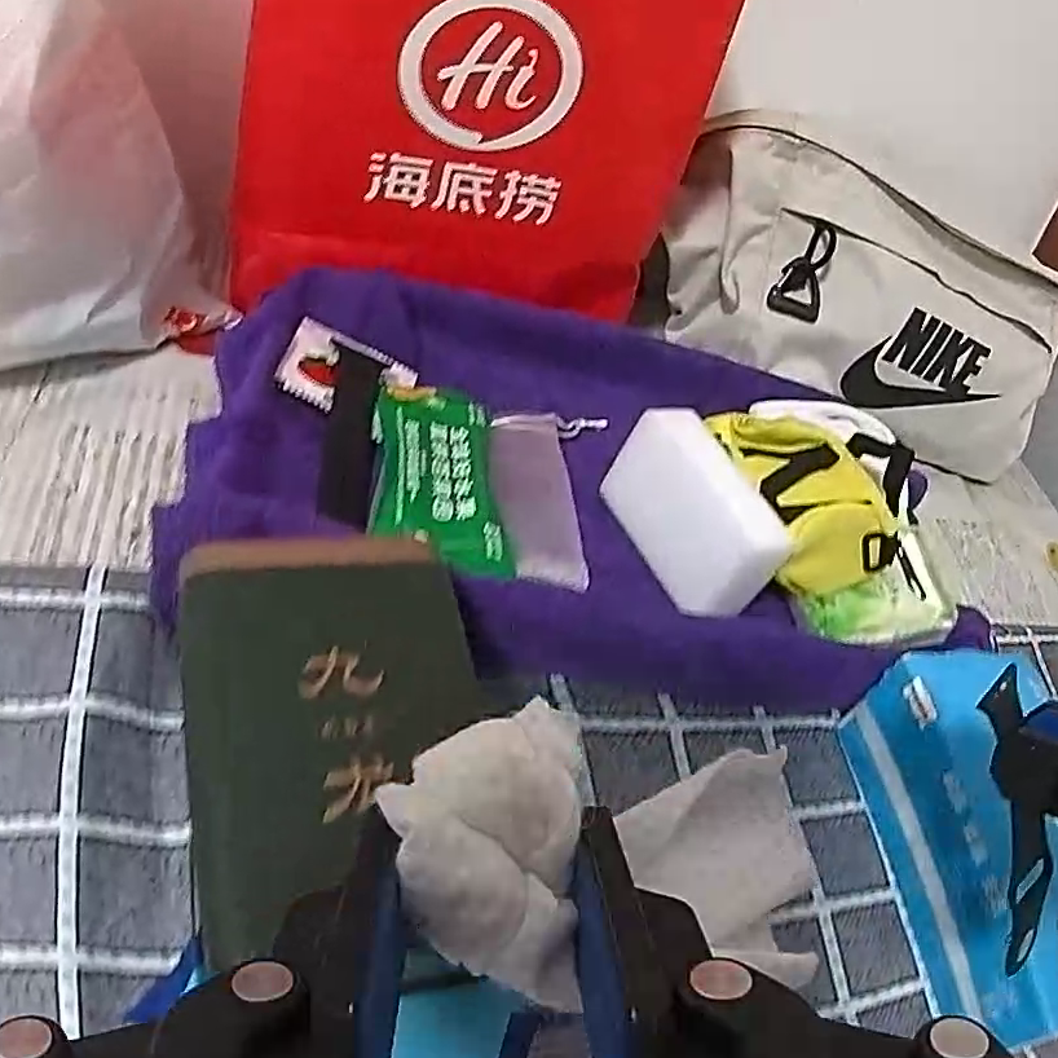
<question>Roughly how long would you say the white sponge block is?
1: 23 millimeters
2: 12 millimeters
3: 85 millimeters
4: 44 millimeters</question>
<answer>3</answer>
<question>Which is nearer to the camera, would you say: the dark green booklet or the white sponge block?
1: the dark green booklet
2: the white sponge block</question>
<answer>1</answer>
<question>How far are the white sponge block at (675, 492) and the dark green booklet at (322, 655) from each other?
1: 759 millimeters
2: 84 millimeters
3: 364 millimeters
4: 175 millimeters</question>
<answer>4</answer>
